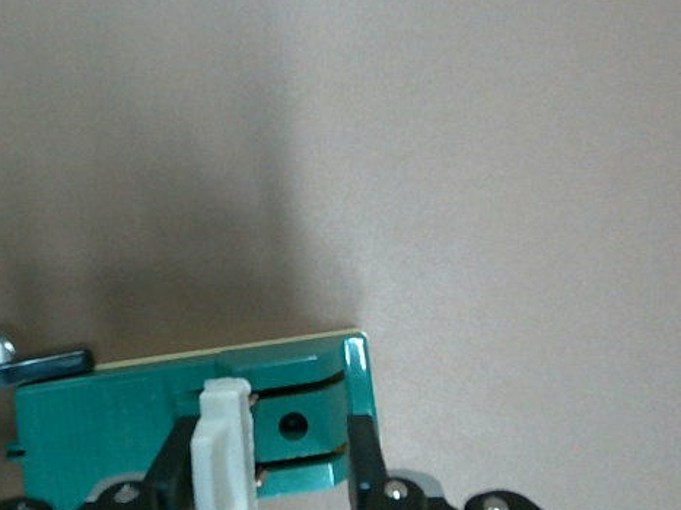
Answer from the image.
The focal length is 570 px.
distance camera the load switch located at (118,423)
180 mm
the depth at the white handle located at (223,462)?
143 mm
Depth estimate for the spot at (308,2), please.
221 mm
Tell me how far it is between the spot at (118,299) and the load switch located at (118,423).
49 mm
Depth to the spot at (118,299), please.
208 mm
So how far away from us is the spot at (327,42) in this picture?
221 mm
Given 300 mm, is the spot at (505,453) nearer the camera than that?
Yes
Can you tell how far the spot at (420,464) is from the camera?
220 mm
